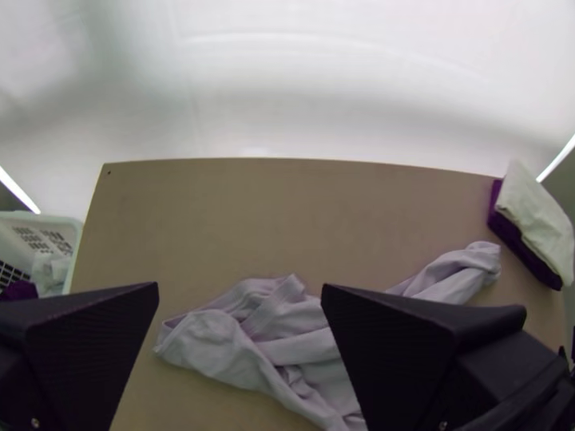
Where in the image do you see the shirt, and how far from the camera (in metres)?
[219, 344], 0.353 metres

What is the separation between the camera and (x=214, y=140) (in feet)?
1.729

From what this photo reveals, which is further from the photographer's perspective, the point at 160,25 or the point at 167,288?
the point at 167,288

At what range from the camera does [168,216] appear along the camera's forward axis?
444 millimetres

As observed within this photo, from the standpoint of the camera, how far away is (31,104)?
333 mm

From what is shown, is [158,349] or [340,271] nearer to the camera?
[158,349]

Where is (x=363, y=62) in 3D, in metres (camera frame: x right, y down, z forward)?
(0.137, -0.252, 0.399)

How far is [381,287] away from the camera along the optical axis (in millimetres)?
430

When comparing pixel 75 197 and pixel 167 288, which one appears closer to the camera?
pixel 167 288

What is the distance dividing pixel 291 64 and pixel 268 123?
136 mm

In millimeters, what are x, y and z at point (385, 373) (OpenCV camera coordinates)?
(30, 44, 67)

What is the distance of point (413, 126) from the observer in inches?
20.97

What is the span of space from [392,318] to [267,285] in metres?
0.356

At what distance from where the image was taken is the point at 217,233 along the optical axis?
44.2 centimetres

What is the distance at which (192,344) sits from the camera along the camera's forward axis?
34.5cm

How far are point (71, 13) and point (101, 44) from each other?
0.264 feet

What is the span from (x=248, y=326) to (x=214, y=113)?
0.372 m

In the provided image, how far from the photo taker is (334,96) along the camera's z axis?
0.461 meters
